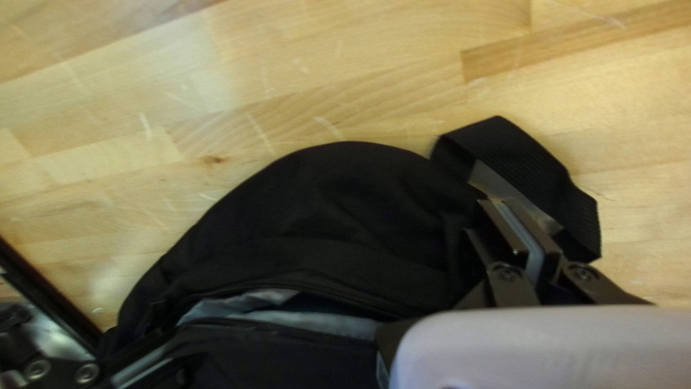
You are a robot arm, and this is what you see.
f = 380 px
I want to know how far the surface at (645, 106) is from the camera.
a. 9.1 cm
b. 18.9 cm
b
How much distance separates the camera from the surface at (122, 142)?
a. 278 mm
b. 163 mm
a
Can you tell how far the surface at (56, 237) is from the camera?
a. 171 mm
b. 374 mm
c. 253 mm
b
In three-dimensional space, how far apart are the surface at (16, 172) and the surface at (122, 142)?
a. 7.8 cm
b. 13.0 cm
b
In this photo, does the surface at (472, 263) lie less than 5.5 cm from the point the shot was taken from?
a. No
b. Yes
a
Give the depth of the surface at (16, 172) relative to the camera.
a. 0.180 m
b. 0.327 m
b
